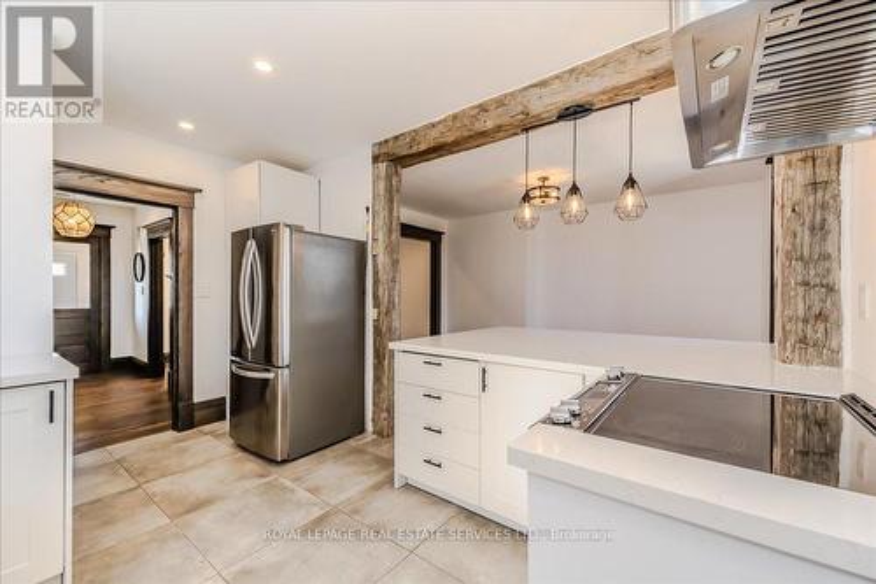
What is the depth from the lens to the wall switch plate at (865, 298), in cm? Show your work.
Edge pixels: (865, 282), (863, 319)
True span across the view: about 13.0 cm
Span in pixels = sqrt((865 - 863)^2 + (319 - 282)^2) = 37 px
Focal length: about 380 px
Distance from the camera = focal length * true span / span in pixels = 380 * 13.0 / 37 = 133.5 cm
